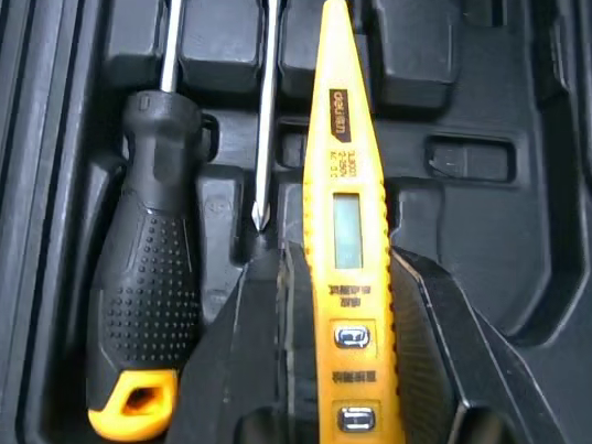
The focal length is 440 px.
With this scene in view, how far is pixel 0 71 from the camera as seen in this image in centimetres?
11.6

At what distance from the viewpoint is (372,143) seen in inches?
3.96

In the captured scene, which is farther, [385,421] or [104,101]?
[104,101]

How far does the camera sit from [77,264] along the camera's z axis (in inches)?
4.36

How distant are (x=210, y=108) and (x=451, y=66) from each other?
0.234 ft

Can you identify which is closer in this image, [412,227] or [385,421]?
[385,421]

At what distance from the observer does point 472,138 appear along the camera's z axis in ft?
0.424

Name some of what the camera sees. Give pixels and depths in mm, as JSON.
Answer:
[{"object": "yellow tester pen", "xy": [346, 220], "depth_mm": 93}, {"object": "black screwdriver", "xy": [142, 292], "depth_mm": 105}]

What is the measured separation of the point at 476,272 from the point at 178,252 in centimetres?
8.1

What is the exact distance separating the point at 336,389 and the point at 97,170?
0.084m

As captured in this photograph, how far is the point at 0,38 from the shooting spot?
0.384ft

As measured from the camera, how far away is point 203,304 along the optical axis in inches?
4.35

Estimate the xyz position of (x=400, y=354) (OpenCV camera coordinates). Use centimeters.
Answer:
(2.0, 2.5, 8.1)

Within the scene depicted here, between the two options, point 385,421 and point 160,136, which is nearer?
point 385,421

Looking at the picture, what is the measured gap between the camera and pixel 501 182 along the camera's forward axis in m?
0.126

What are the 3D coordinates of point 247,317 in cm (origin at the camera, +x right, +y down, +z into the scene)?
(-0.7, 1.5, 6.6)

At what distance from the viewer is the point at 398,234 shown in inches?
4.46

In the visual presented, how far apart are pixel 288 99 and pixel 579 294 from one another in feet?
0.321
